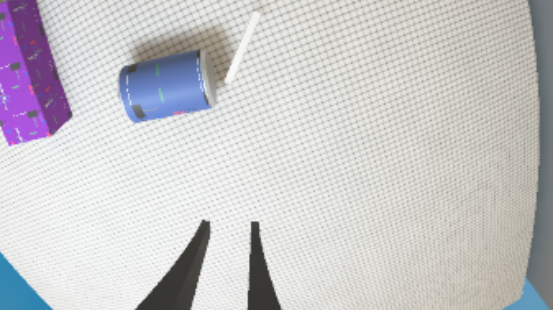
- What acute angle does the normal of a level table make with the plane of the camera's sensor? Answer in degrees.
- ~62 degrees
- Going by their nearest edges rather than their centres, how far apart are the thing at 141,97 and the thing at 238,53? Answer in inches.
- ~0.5 inches
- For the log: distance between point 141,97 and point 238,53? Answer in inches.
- ~5.2 inches
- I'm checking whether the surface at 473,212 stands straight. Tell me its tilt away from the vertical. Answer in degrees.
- ~90 degrees
